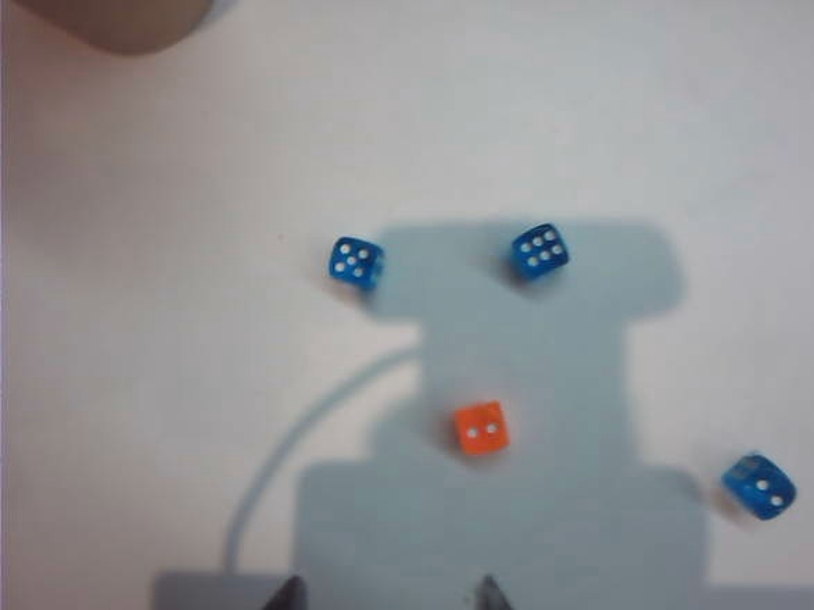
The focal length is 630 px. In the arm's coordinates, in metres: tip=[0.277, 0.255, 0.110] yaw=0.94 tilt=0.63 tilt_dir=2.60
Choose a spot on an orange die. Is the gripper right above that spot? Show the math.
Orange die: pixel (481, 429)
Spot straight below the gripper: (440, 491)
Offset right in the picture ~ 0.011 m
Offset up in the picture ~ 0.018 m
Picture right, in the arm's axes = (cos(yaw), sin(yaw)) = (cos(0.94), sin(0.94)) = (0.590, 0.808)
Picture up, in the arm's axes = (-sin(yaw), cos(yaw)) = (-0.808, 0.590)
Move = offset right * picture right + offset up * picture up = 0.011 * (0.590, 0.808) + 0.018 * (-0.808, 0.590) = (-0.008, 0.020) m
New position = tip + move = (0.277, 0.255) + (-0.008, 0.020) = (0.269, 0.275) m
Length of the move = sqrt((-0.008)**2 + 0.020**2) = 0.022 m
Lined up (within 0.02 m)? 0.022 >= 0.02, so no
